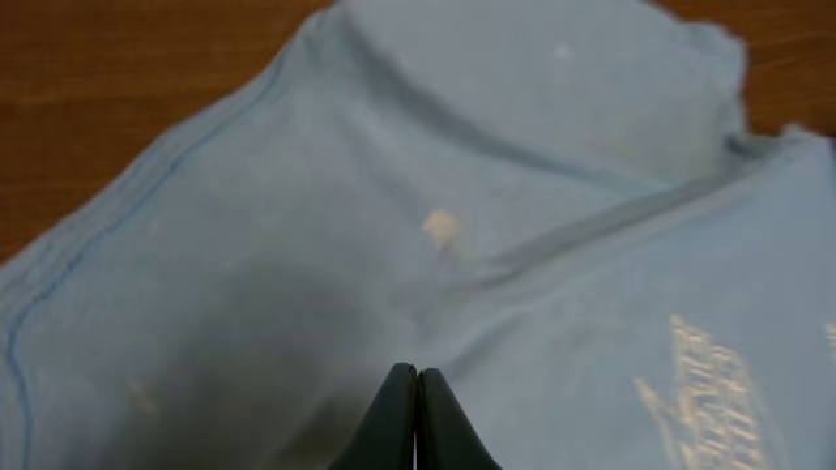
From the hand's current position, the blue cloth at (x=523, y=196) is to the right.
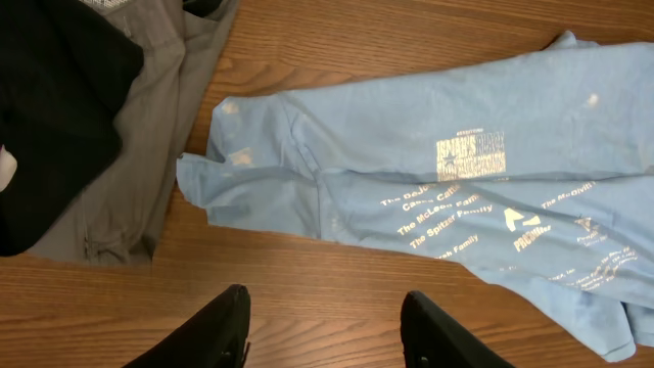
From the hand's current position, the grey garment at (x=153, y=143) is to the left.
